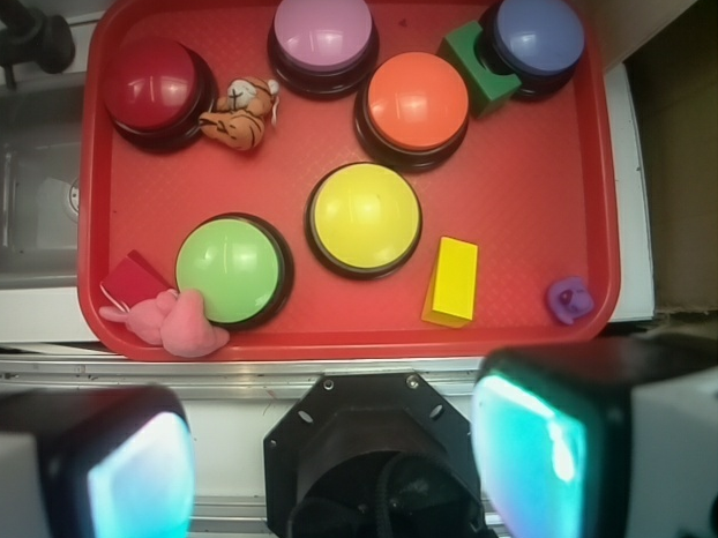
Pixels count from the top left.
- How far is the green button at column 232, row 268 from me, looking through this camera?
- about 0.251 m
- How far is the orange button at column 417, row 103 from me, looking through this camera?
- about 0.264 m
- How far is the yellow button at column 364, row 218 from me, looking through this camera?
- about 0.260 m
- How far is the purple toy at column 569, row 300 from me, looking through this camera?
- about 0.288 m
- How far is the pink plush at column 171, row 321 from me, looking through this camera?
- about 0.239 m
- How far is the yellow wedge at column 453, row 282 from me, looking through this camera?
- about 0.283 m
